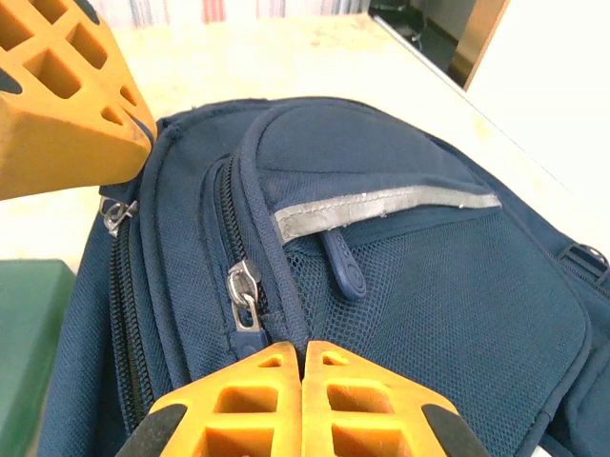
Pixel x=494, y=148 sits 41.5 cm from the camera.
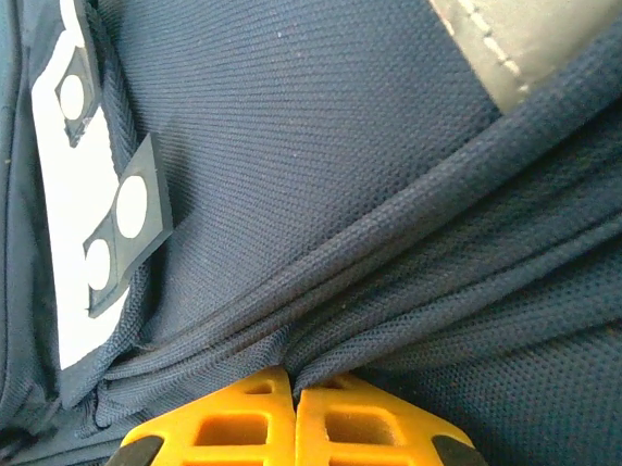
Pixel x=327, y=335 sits 7.7 cm from the camera.
